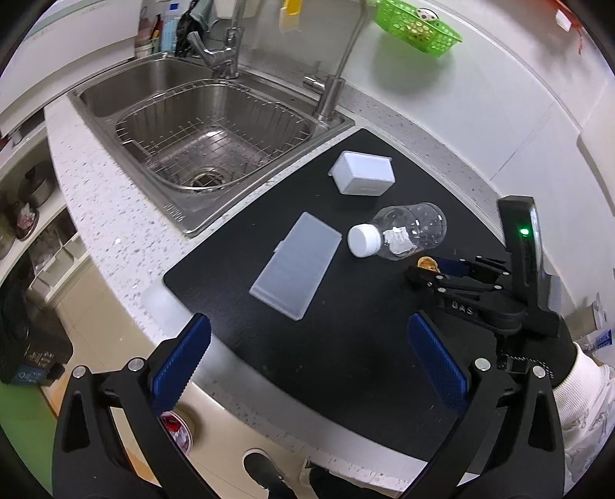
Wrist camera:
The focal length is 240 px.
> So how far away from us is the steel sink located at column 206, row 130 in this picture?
~48.2 cm.
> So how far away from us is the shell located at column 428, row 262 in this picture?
~25.5 cm.
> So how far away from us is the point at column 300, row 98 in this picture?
~43.5 cm.
